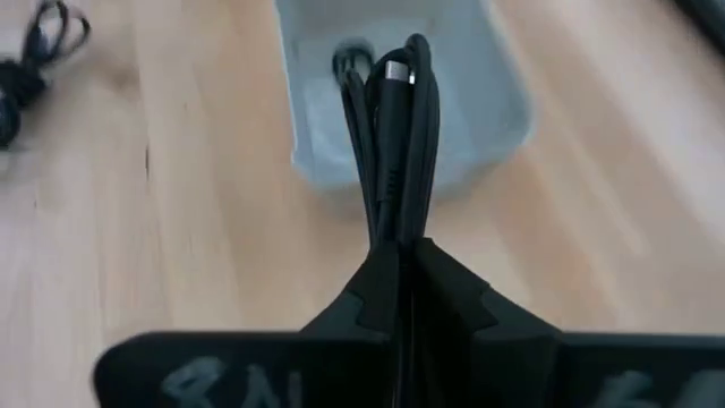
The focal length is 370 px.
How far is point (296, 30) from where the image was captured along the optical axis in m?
0.329

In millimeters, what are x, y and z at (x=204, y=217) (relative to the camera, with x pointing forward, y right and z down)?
(277, -118, 9)

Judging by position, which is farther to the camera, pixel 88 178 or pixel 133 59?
pixel 133 59

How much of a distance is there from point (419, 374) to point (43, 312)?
28.8 centimetres

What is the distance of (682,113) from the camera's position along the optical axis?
0.311m

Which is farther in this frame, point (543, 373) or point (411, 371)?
point (411, 371)

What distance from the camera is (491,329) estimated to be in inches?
2.46

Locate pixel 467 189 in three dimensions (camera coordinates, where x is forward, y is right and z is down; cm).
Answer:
(28.6, 8.2, -1.1)

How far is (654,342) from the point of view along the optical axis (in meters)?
0.036

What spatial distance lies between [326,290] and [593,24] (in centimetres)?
34.8

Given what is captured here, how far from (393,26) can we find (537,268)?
24.0 cm

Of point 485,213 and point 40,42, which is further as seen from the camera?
point 40,42

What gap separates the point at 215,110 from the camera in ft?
1.023

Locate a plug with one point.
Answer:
(398,74)

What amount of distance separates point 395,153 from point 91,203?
11.08 inches

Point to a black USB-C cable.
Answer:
(392,135)

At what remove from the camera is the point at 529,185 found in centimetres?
28.7

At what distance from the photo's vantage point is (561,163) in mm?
294

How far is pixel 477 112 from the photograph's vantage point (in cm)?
28.5
